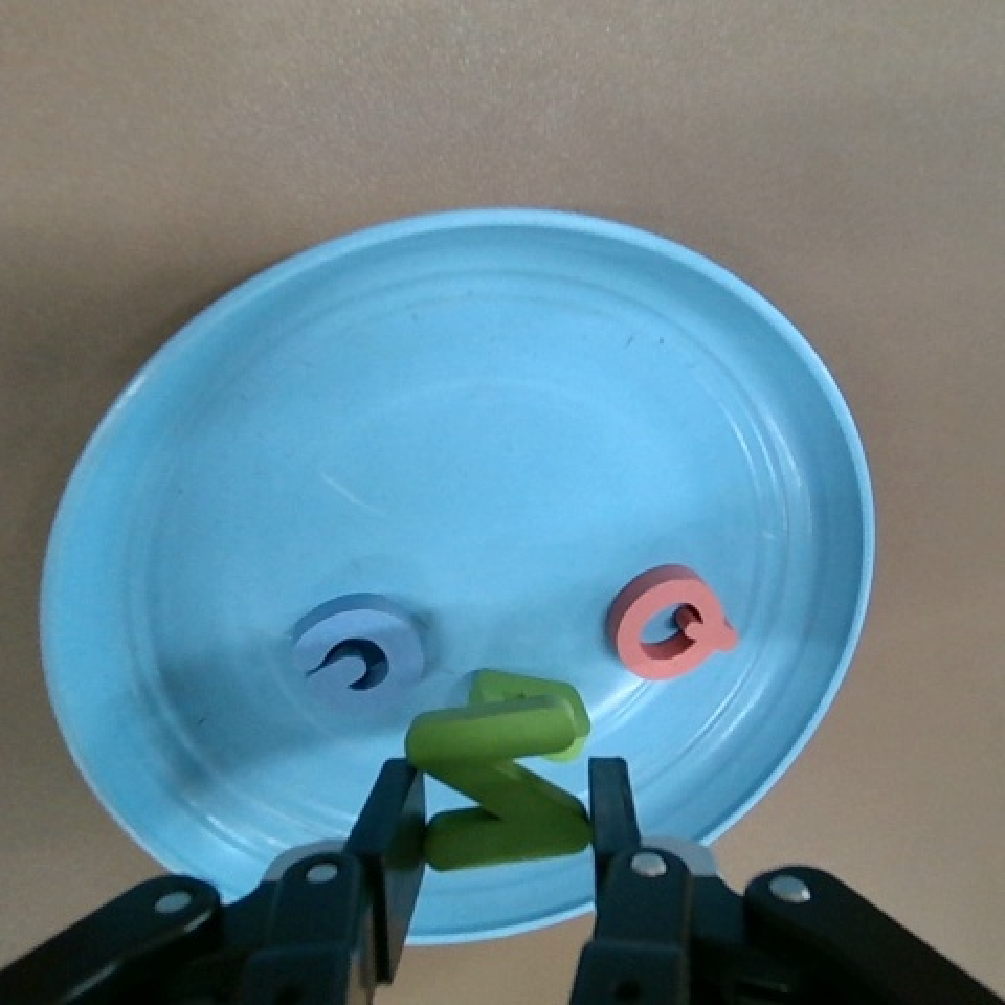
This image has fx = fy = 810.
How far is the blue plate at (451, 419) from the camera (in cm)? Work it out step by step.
Physical size ≈ 18.8 cm
Edges: (42, 588), (872, 494)
Size in the image = √((872 - 42)² + (588 - 494)²) = 835 px
Depth = focal length × physical size / size in the image = 810 × 18.8 / 835 = 18.2 cm
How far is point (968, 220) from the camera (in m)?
0.210
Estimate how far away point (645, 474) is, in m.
0.212
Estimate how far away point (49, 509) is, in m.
0.183
